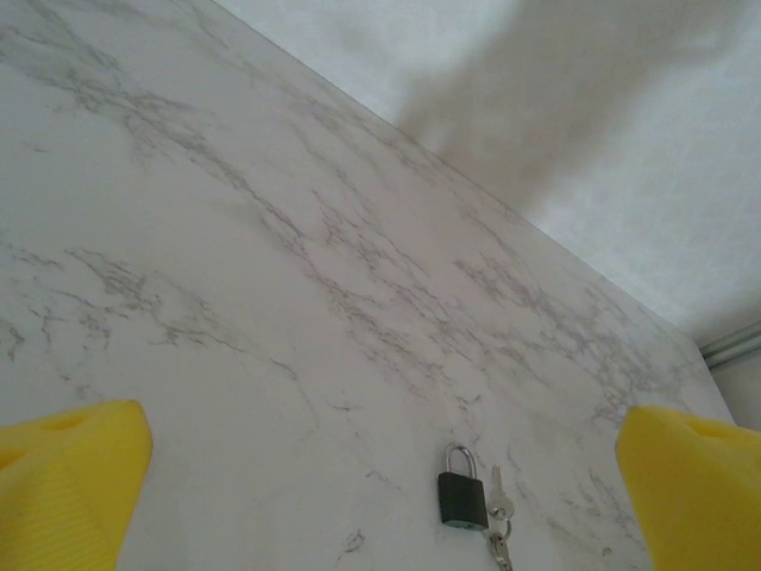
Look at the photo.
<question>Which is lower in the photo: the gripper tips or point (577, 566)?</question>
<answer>Point (577, 566).</answer>
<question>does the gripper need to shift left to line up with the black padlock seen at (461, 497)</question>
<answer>No.</answer>
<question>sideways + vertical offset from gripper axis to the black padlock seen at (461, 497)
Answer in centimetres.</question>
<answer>Right: 4.6cm / down: 17.4cm.</answer>
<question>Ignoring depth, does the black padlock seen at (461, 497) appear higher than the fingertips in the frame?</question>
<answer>No.</answer>
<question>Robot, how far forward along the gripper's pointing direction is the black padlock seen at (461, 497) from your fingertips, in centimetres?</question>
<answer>11.0cm.</answer>
